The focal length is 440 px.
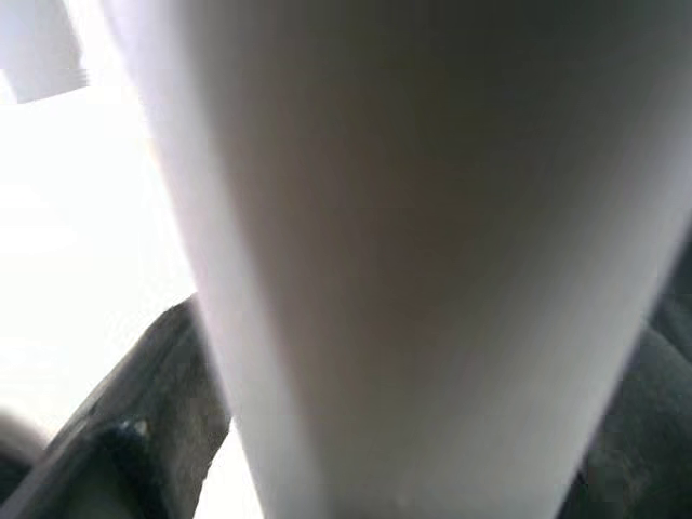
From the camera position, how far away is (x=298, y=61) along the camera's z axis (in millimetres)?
41

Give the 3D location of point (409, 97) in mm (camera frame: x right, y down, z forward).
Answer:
(6, -14, 40)

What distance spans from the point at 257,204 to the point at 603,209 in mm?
38

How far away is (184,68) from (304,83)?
11 mm

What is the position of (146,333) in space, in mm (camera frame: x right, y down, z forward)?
(-31, 12, 67)

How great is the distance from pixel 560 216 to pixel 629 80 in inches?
0.55

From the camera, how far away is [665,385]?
0.057 m

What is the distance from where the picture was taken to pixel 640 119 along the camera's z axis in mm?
42

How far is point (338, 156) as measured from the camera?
44 millimetres

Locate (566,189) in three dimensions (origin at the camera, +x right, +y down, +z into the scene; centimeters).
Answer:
(2.3, -0.7, 4.5)

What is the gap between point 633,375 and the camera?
0.203ft

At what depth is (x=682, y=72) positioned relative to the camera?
40 mm

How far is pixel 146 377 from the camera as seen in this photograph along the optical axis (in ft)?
0.195

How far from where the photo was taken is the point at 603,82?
3.9 cm

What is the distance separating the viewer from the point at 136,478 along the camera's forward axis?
0.058 metres

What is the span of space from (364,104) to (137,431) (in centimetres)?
4.9
